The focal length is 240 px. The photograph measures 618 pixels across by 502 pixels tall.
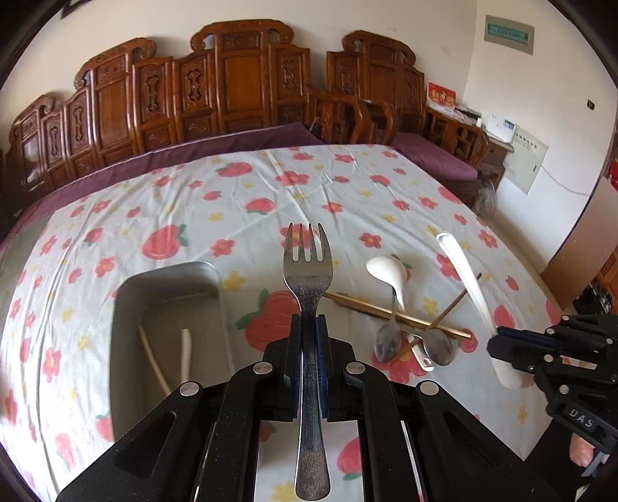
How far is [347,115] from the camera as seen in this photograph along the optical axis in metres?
0.776

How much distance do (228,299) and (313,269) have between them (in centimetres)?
16.5

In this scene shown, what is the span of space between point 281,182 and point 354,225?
180 millimetres

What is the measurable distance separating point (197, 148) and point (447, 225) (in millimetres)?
980

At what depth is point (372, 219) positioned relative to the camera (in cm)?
38.7

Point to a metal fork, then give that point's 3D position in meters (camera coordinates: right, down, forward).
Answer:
[308,270], at (0.000, 0.004, 0.133)

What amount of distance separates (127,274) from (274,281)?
0.723 feet

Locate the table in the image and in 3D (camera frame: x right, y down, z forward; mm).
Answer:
(270, 185), at (-75, -150, 440)

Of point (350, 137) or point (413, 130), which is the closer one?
point (350, 137)

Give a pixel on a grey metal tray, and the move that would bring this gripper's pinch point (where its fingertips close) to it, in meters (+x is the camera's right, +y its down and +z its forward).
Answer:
(169,278), offset (-0.152, -0.018, 0.098)

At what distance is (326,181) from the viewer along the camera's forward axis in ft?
1.519

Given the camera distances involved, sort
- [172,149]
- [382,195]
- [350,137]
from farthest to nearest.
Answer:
[172,149] → [350,137] → [382,195]

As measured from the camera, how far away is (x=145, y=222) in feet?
1.148

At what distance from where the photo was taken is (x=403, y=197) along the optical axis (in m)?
0.451

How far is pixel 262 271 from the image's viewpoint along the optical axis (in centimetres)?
29.5

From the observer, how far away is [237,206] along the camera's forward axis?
0.386m

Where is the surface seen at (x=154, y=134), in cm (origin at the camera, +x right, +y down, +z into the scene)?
(-76.4, -63.8, 86.8)

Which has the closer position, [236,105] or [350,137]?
[350,137]

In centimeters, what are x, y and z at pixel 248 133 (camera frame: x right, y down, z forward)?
(-28.7, -61.7, 98.2)

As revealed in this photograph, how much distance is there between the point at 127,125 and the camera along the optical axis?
2.541 ft
